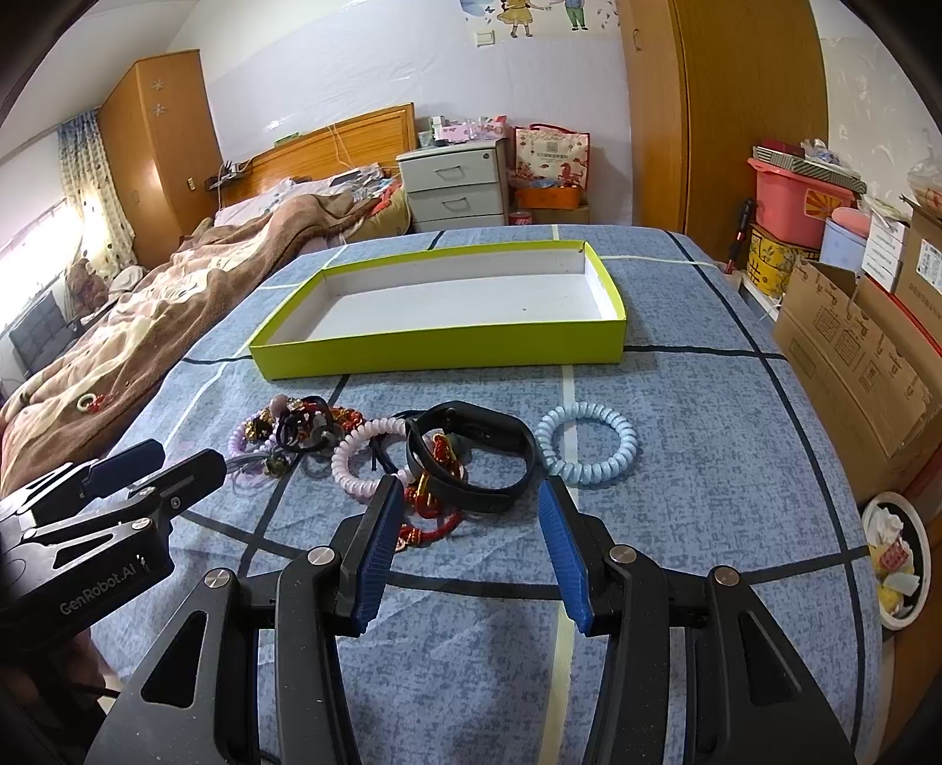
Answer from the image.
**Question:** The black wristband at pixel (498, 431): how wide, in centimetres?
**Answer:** 6 centimetres.

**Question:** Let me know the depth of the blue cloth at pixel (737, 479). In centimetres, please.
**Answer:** 15 centimetres.

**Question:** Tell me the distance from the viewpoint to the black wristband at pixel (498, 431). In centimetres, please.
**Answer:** 18 centimetres.

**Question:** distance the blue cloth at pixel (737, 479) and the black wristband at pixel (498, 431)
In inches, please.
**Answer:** 5 inches.

